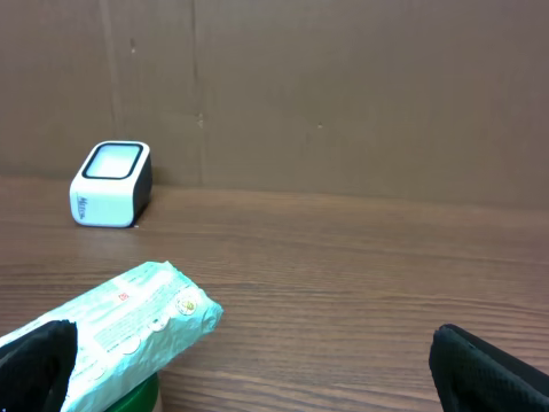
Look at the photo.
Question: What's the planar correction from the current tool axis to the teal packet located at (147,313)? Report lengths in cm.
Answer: You'd move 6.0cm to the left and 6.9cm down.

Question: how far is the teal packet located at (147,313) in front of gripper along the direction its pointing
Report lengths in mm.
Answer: Something like 90mm.

